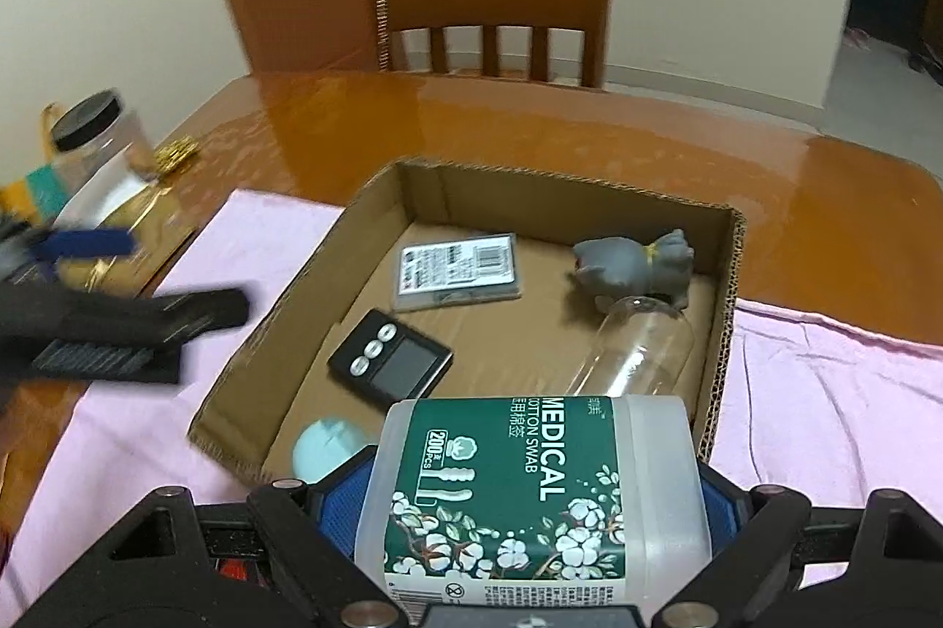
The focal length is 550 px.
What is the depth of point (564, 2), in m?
0.68
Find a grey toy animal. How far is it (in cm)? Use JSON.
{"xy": [638, 267], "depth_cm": 32.2}
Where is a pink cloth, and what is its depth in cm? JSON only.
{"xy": [842, 387], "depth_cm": 31.7}
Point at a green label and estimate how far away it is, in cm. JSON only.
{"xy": [520, 489], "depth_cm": 10.4}
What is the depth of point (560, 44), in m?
1.93
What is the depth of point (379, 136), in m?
0.52
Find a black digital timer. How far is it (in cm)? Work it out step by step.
Location: (388, 362)
Opposite edges: (362, 400), (413, 328)
Size in pixels = √((413 − 362)² + (400 − 328)²) = 88 px
True size ≈ 5.5 cm
Depth = focal length × true size / size in pixels = 550 × 5.5 / 88 = 34.4 cm
